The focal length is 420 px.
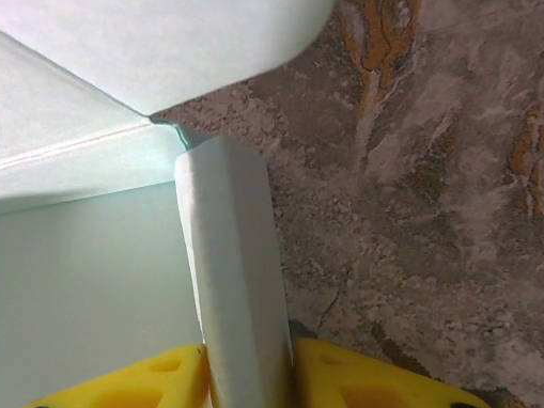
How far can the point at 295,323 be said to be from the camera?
0.102 meters

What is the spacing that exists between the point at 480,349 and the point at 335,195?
4.4 cm

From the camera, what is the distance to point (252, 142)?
0.105 metres

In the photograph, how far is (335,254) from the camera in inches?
3.87

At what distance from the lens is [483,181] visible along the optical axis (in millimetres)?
87

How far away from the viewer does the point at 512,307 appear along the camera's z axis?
86 millimetres

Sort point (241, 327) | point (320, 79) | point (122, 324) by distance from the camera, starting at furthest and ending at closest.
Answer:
point (122, 324) → point (320, 79) → point (241, 327)

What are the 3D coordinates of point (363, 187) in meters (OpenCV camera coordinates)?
(0.021, -0.004, 0.095)

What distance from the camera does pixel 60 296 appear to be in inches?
5.06

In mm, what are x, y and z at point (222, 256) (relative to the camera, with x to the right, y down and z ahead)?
(-9, 10, 76)

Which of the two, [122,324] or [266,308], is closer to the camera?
[266,308]

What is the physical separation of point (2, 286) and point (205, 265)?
0.336ft

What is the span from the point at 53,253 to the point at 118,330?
3.3cm

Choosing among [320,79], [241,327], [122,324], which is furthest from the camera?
[122,324]

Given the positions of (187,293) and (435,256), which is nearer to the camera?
(435,256)

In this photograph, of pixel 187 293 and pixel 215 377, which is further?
pixel 187 293

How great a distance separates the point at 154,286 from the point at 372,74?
80 millimetres

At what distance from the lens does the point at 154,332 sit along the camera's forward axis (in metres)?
0.118

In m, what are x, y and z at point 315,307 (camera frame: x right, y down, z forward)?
(0.010, 0.025, 0.100)

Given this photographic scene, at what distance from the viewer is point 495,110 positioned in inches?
3.37

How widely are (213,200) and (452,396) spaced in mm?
51

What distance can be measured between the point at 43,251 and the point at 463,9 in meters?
0.133

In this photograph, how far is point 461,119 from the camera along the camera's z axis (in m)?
0.088
